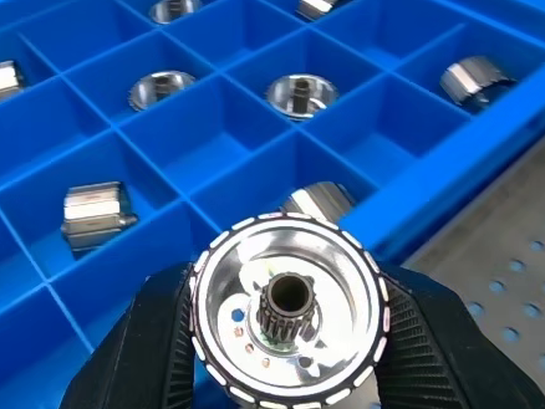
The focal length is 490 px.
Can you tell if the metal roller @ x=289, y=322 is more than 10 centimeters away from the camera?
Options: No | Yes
No
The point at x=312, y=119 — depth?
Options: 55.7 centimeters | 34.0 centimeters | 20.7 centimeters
20.7 centimeters
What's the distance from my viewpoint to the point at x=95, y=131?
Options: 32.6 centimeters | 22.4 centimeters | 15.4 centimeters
22.4 centimeters
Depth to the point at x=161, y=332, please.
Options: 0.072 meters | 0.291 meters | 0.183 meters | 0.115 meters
0.072 meters
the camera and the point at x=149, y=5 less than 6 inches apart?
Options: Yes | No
No
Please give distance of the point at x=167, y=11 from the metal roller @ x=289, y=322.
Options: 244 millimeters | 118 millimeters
244 millimeters
